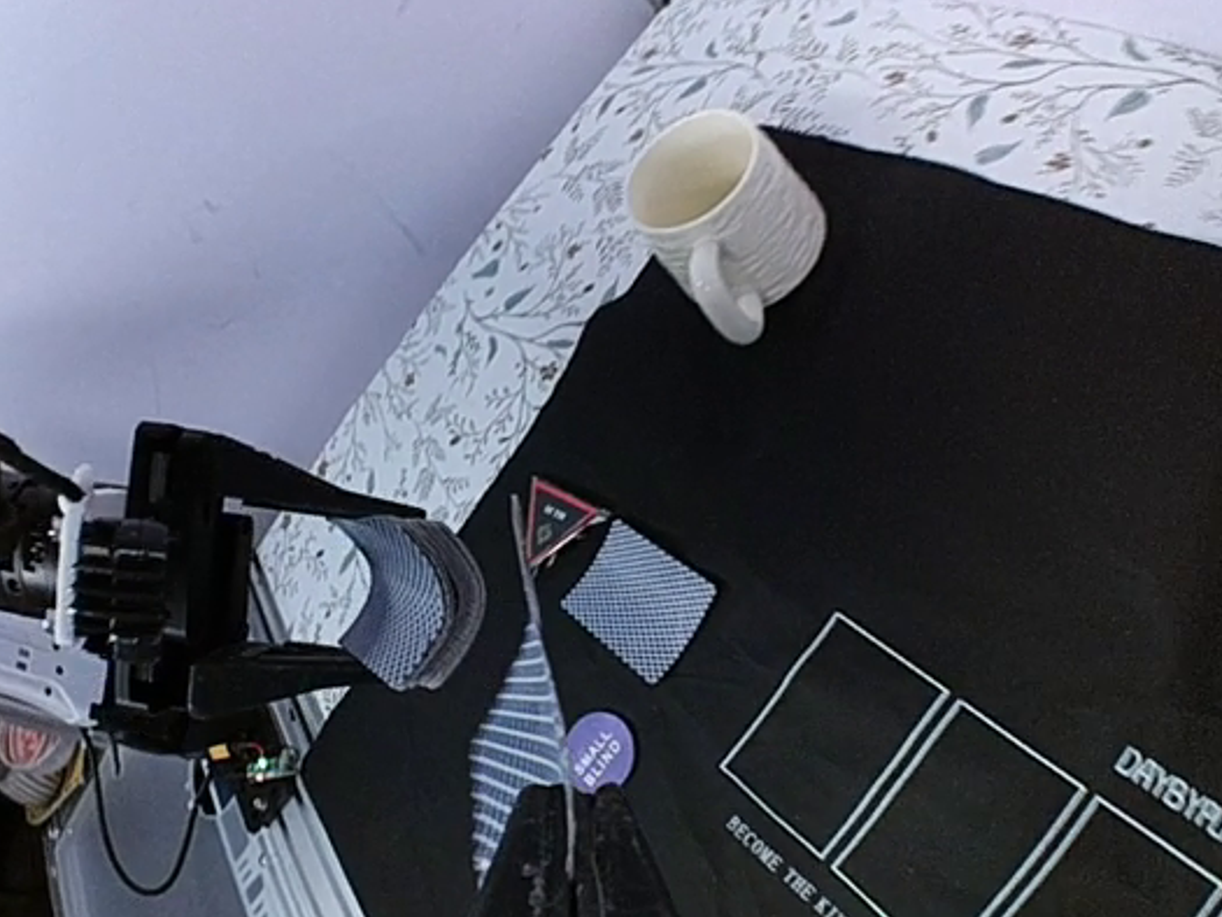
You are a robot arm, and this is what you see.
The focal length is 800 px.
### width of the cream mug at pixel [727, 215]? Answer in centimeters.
12.1cm

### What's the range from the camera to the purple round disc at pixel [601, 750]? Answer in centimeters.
40.1cm

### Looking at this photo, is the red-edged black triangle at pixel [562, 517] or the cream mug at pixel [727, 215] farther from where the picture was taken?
the red-edged black triangle

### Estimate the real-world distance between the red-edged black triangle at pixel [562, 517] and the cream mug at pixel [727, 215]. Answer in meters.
0.206m

